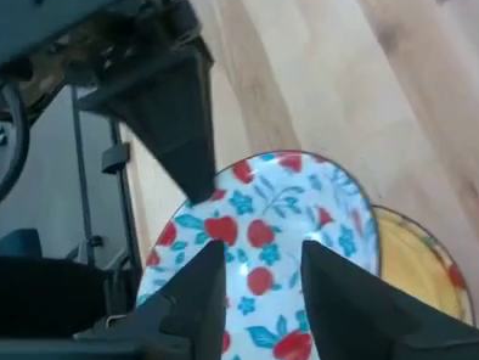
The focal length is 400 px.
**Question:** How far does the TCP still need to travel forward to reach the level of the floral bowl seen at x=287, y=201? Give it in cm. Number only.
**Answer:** 7.3

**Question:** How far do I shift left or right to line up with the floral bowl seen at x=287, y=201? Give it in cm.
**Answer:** 1.8 right

